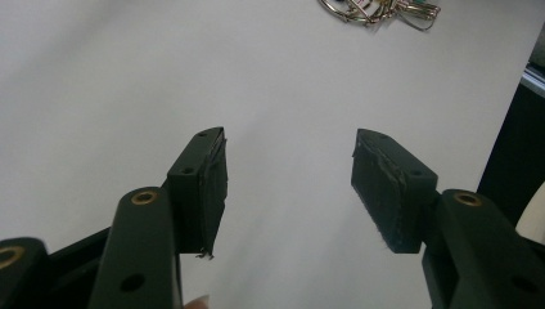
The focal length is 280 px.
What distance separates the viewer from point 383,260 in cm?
18.0

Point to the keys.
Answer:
[378,10]

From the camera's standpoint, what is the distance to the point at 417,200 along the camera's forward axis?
3.06 inches

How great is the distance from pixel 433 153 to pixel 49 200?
262 millimetres

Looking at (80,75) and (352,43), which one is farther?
(352,43)

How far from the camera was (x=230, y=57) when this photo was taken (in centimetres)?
21.7

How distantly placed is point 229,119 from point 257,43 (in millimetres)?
72

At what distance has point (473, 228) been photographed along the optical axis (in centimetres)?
6.2

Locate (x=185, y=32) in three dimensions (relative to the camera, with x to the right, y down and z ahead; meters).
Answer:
(-0.069, -0.096, 0.219)

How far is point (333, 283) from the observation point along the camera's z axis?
17.2cm

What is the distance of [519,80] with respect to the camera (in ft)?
0.81

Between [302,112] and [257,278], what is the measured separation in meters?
0.12

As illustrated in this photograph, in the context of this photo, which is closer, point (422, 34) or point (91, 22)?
point (91, 22)

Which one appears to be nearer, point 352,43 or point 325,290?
point 325,290

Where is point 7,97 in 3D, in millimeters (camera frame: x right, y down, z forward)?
(-177, -38, 185)

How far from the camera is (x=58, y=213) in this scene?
165mm

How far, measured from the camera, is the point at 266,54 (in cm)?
22.2

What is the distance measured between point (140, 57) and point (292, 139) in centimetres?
12.9
